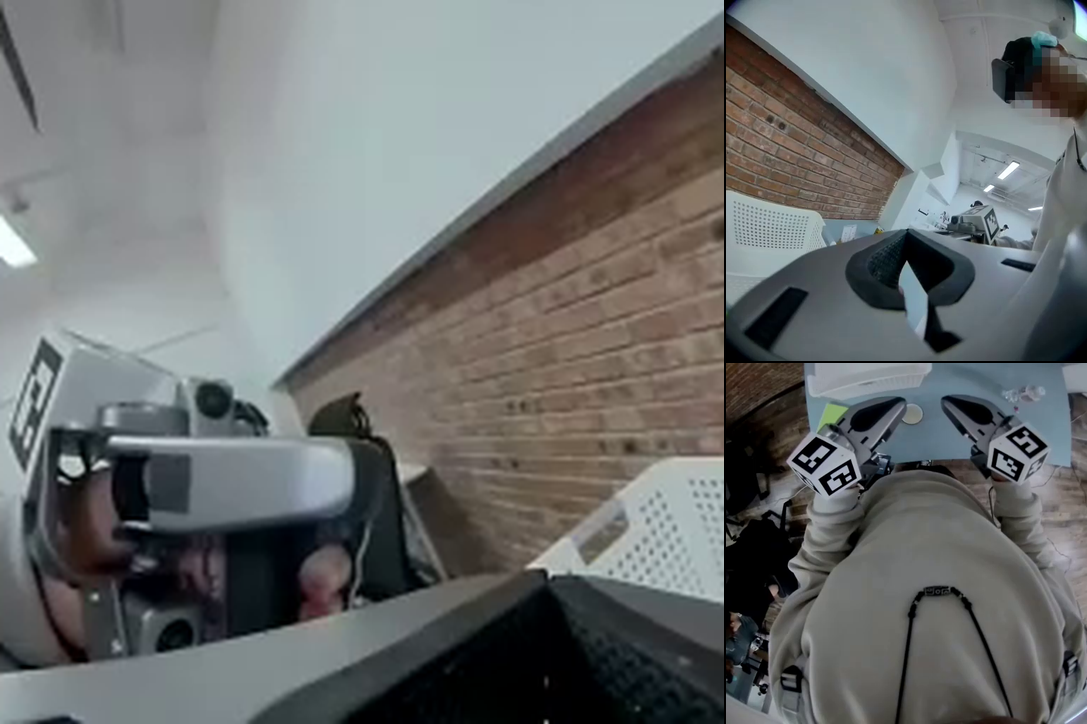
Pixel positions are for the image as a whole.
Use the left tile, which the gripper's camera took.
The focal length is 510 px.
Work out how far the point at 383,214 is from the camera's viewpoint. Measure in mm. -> 1288 millimetres
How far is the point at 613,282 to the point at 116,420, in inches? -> 32.6 inches
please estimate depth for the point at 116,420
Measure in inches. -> 8.6 inches
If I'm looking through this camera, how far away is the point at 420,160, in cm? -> 103.7 centimetres
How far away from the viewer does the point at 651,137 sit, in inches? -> 25.0 inches
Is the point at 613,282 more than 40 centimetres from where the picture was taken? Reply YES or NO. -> YES
